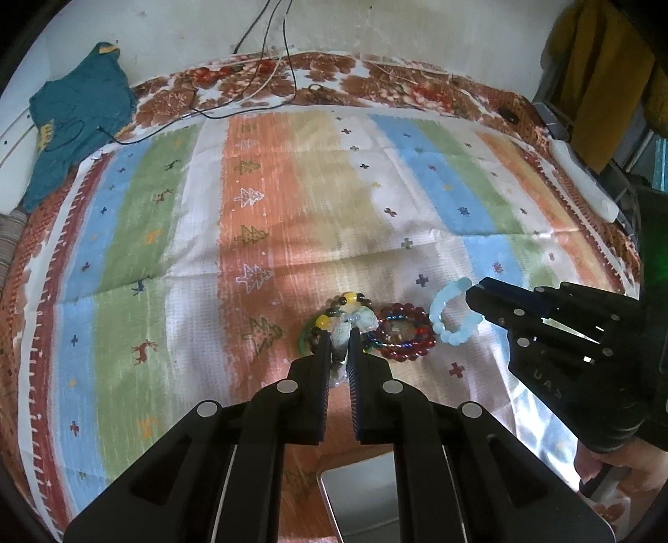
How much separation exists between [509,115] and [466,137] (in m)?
0.438

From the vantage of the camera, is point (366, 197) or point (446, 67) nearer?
point (366, 197)

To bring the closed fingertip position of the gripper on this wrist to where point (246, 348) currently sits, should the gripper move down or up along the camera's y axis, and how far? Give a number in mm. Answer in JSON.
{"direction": "down", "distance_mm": 36}

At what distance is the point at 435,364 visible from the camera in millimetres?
251

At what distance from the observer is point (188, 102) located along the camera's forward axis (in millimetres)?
471

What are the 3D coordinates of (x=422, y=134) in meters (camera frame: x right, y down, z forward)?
(0.194, -0.329, 0.511)

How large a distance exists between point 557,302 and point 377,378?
0.141 meters

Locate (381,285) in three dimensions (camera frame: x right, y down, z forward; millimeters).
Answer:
(48, 11, 290)

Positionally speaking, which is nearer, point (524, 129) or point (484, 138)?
point (484, 138)

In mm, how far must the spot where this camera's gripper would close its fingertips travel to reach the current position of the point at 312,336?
124

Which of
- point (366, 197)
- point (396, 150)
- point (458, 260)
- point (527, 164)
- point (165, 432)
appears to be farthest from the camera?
point (527, 164)

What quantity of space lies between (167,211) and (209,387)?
0.254 metres

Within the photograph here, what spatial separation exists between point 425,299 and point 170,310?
287mm

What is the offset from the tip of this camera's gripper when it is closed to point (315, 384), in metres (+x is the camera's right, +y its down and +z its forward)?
(-0.008, 0.002, -0.049)

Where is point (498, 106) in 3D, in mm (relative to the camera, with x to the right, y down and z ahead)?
(630, -668, 704)

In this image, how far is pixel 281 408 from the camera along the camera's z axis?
68 mm

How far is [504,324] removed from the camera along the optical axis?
0.424ft

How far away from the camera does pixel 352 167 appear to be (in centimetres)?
39.5

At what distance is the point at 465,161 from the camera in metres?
0.482

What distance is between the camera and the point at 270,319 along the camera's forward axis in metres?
0.251

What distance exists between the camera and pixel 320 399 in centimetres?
7.5

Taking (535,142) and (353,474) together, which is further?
(535,142)

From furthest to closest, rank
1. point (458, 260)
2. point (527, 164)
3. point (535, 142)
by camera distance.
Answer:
point (535, 142)
point (527, 164)
point (458, 260)

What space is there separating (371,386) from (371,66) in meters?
0.901

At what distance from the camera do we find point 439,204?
0.379 m

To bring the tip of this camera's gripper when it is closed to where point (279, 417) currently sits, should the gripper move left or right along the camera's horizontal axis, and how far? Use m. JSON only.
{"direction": "left", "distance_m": 0.017}

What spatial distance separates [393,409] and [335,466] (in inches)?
4.63
